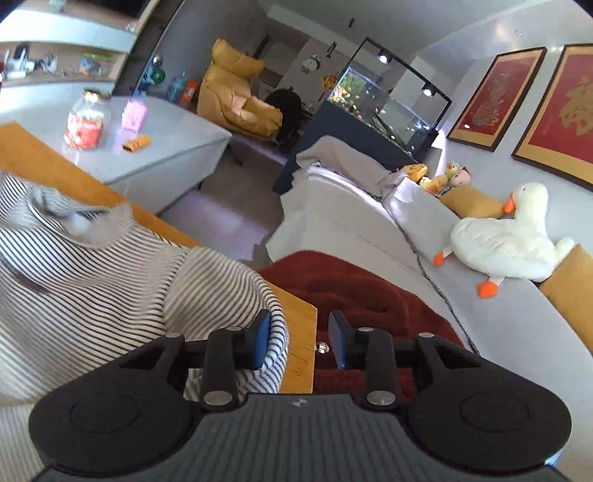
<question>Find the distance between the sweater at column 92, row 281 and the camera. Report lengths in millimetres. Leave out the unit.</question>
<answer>138</answer>
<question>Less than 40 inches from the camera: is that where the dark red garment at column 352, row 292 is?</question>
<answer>yes</answer>
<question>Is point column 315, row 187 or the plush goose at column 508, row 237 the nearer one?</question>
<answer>plush goose at column 508, row 237</answer>
